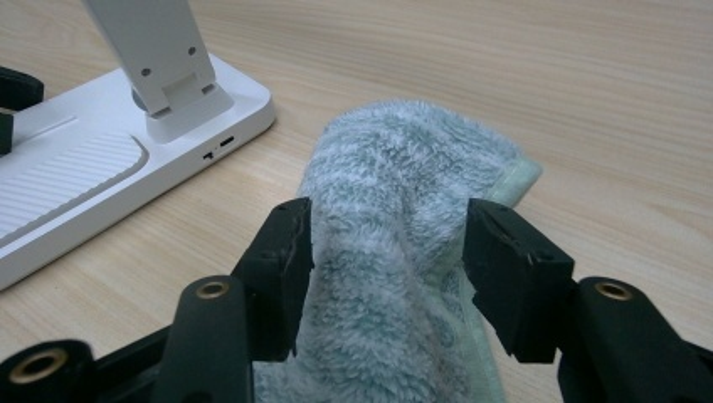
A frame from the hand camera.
I want to know how far the pale blue-green fluffy cloth at (396, 209) is from pixel (96, 200).
(A) 3 centimeters (B) 15 centimeters (C) 7 centimeters
Answer: B
What's the depth of the pale blue-green fluffy cloth at (396, 209) in this frame?
(A) 6 centimeters (B) 17 centimeters (C) 10 centimeters
Answer: C
Along the viewing direction, how far away is pixel (520, 66)?
(A) 41 centimeters (B) 24 centimeters
Answer: B
Report the point-to-point distance between pixel (113, 96) and pixel (382, 244).
(A) 50 centimeters (B) 22 centimeters (C) 33 centimeters (D) 14 centimeters
Answer: B
Need the farther of pixel (93, 39) and pixel (113, 96) from the camera.
(A) pixel (113, 96) (B) pixel (93, 39)
Answer: B
which one is more distant pixel (27, 109) or pixel (382, 244)
(A) pixel (382, 244) (B) pixel (27, 109)
Answer: B
